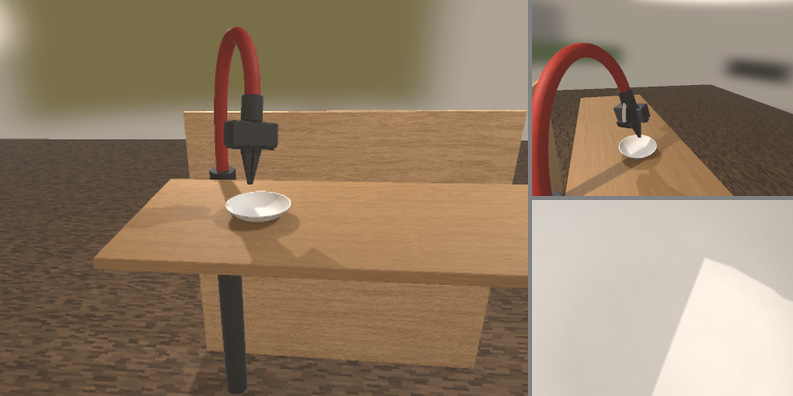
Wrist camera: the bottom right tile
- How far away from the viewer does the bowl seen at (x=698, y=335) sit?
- 7.0 inches
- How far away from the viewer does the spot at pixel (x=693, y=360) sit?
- 7.1 inches
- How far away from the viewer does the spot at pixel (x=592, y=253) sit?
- 6.6 inches
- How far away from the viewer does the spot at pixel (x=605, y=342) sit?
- 7.1 inches
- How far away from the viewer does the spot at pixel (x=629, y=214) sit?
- 6.3 inches
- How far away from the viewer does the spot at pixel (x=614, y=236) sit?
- 6.5 inches
